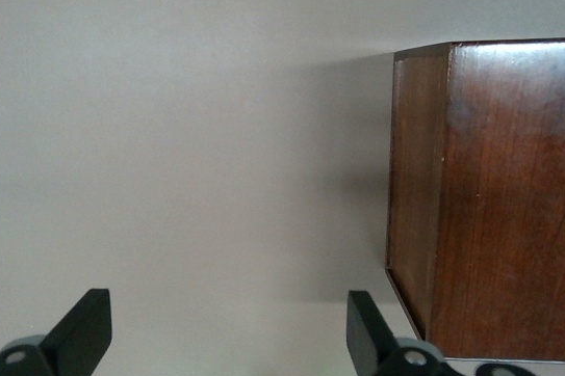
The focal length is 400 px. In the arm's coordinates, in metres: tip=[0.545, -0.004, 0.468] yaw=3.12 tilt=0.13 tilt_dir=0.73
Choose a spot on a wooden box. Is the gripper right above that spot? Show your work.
Wooden box: pixel (485, 227)
Where the gripper would land: (275, 147)
Offset right in the picture ~ 0.222 m
Offset up in the picture ~ -0.055 m
Picture right, in the arm's axes = (cos(yaw), sin(yaw)) = (cos(3.12), sin(3.12)) = (-1.000, 0.022)
Picture up, in the arm's axes = (-sin(yaw), cos(yaw)) = (-0.022, -1.000)
Move = offset right * picture right + offset up * picture up = 0.222 * (-1.000, 0.022) + (-0.055) * (-0.022, -1.000) = (-0.221, 0.060) m
Goal = tip + move = (0.545, -0.004) + (-0.221, 0.060) = (0.324, 0.056) m
Distance to move = sqrt((-0.221)**2 + 0.060**2) = 0.229 m
Lined up (within 0.02 m)? 0.229 >= 0.02, so no
